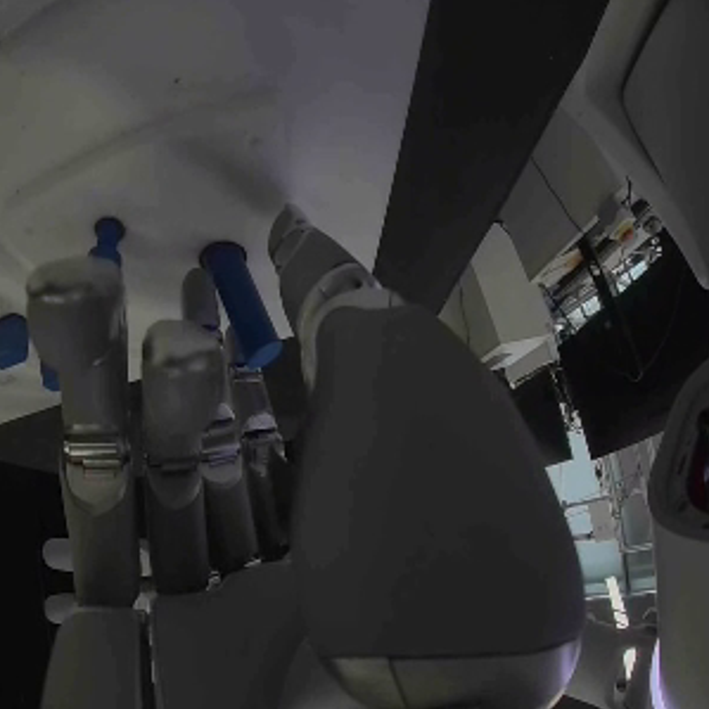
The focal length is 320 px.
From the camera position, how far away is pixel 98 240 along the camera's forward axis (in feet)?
0.297

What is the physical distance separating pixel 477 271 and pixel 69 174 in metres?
1.534

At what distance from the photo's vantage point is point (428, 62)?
0.096 meters

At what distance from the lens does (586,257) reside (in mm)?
865

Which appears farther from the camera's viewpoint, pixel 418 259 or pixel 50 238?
pixel 418 259

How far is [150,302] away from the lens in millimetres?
140

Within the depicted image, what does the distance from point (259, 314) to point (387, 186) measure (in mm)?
75

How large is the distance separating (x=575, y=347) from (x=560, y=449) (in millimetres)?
497

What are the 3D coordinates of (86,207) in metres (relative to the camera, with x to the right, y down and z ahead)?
(-0.093, -0.044, 0.083)

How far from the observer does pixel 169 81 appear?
0.071m

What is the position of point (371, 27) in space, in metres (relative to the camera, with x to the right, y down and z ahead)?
(0.008, -0.080, 0.079)

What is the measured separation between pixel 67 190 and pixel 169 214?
0.039 m

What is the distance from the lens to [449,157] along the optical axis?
0.140 m

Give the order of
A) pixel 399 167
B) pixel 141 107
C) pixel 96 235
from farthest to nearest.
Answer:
pixel 399 167, pixel 96 235, pixel 141 107

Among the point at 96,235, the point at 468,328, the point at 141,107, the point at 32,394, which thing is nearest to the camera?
the point at 141,107

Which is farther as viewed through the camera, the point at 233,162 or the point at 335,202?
the point at 335,202

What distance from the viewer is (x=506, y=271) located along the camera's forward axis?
148.9 cm

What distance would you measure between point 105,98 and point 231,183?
0.166 ft

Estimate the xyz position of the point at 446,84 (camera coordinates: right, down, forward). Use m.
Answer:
(0.038, -0.084, 0.106)

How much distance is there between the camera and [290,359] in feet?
0.917

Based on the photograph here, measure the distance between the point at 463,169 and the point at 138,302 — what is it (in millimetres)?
174

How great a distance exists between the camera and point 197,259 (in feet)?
0.427

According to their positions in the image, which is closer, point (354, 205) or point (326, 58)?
point (326, 58)
